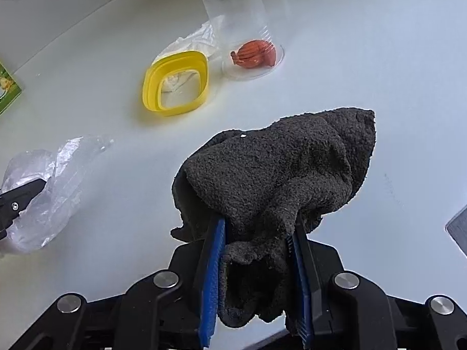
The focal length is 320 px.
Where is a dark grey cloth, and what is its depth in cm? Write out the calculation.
Pixel: (305, 165)
Endpoints: (194, 153), (314, 227)
Span in the image = √((314 − 194)² + (227 − 153)²) = 141 px
Actual span ≈ 5.5 cm
Depth = focal length × actual span / span in the image = 320 × 5.5 / 141 = 12.5 cm
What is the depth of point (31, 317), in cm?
21.0
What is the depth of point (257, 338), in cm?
16.9
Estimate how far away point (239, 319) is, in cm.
10.4
